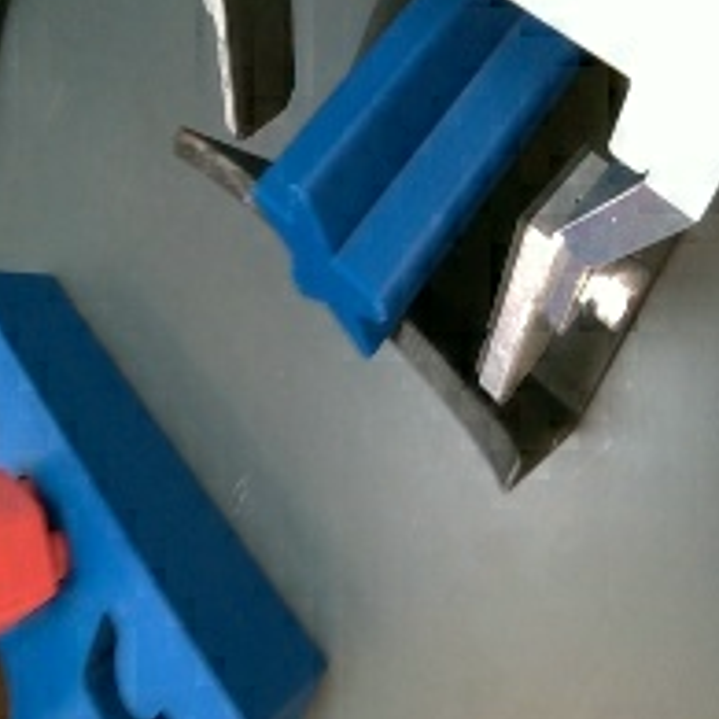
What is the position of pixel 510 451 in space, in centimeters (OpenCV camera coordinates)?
(3.2, 1.5, 12.6)

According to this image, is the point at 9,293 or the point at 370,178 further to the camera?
the point at 9,293

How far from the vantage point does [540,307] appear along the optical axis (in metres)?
0.115

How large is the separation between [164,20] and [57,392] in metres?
0.144

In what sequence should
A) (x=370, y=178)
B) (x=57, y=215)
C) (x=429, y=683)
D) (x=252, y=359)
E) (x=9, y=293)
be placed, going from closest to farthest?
(x=370, y=178) → (x=429, y=683) → (x=252, y=359) → (x=9, y=293) → (x=57, y=215)

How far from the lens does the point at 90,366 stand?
284mm

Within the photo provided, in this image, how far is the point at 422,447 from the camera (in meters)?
0.215

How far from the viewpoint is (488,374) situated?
0.427ft

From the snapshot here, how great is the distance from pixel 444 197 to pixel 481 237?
0.068 meters

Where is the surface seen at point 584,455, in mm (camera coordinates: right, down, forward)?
(71, 23, 187)

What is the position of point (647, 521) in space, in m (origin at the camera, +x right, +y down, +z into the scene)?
(0.087, 0.037, 0.179)

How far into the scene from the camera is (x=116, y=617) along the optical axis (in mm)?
225

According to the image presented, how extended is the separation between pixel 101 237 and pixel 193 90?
0.084m

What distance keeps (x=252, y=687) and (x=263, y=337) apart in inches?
4.11

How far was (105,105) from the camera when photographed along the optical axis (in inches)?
11.74

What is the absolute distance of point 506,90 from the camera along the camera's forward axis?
0.457ft

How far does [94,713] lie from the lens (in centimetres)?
23.4

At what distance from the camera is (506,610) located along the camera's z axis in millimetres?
201

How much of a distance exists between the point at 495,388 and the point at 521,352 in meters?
0.010

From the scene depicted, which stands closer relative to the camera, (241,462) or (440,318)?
(440,318)

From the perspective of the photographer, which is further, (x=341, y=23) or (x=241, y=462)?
(x=241, y=462)

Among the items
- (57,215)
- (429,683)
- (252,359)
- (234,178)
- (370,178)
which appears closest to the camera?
(370,178)

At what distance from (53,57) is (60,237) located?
0.079m
